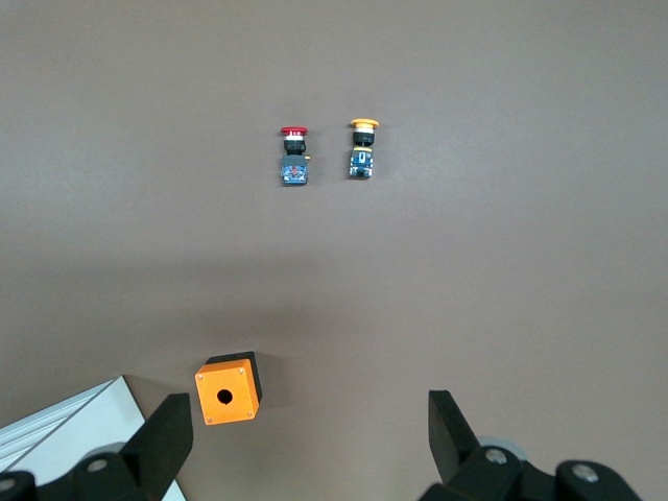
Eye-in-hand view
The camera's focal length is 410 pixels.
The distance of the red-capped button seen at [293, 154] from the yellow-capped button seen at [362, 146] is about 10 cm.
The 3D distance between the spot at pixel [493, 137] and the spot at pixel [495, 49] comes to 12 cm.
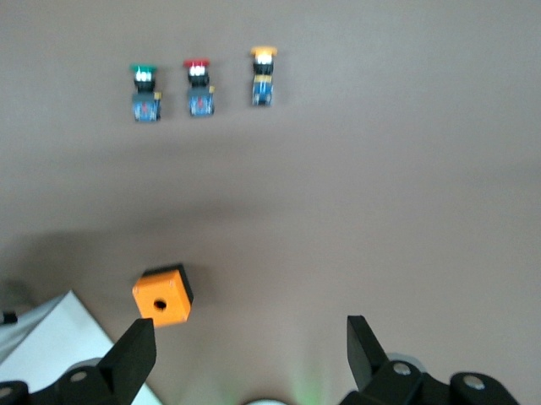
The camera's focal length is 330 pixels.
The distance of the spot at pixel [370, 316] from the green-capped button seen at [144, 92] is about 56 cm.
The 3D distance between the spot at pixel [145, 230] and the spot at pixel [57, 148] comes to 19 cm.
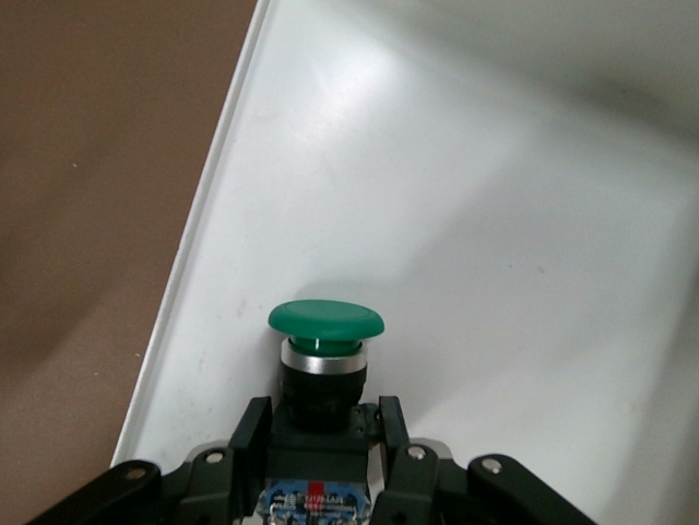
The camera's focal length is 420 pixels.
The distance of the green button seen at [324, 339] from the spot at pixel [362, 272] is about 5 cm.
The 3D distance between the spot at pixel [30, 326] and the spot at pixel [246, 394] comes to 13 cm.
